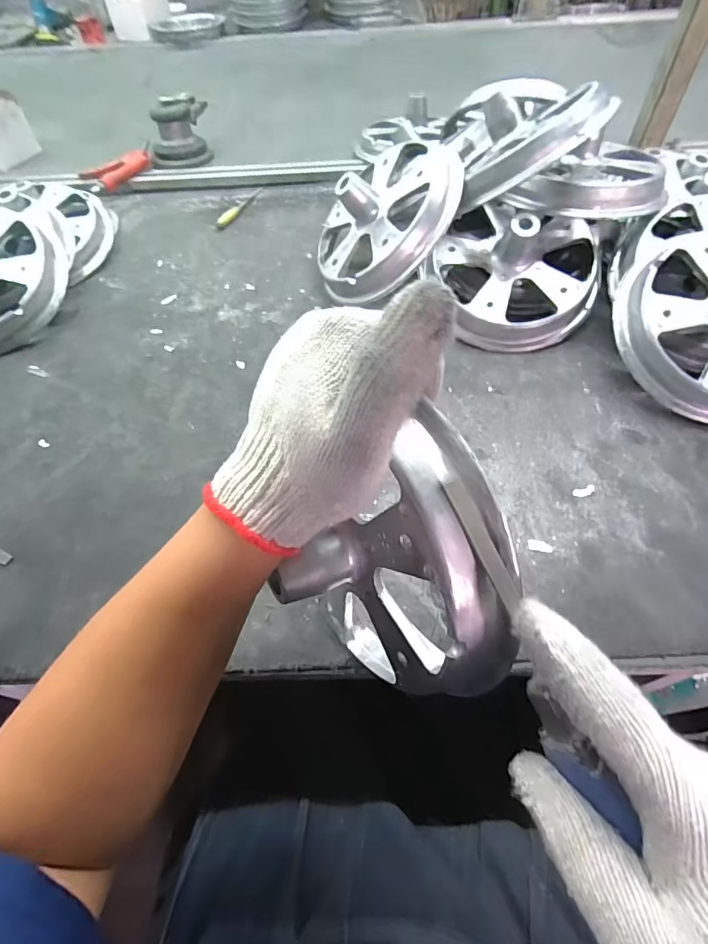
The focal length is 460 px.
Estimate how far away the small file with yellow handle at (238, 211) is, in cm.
77.1
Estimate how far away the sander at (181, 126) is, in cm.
86.4
